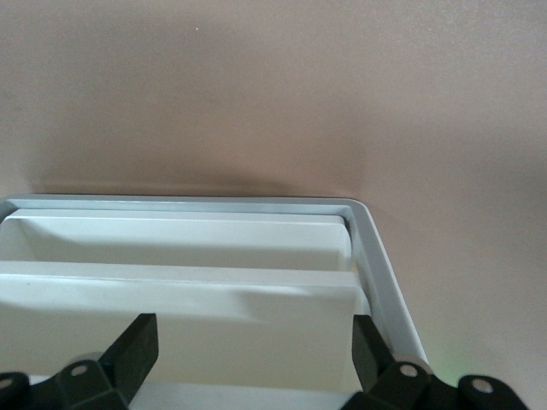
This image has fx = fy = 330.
lens-to-pixel <387, 187> distance: 241 millimetres
Euclidean distance pixel <179, 186> to pixel <452, 381>: 337 millimetres
distance from camera to pixel <390, 219>: 254 millimetres
pixel <102, 178> distance from viewpoint: 256 millimetres
deeper of pixel <452, 381> and pixel <245, 212>: pixel <452, 381>
pixel <183, 207> observed depth: 245 millimetres
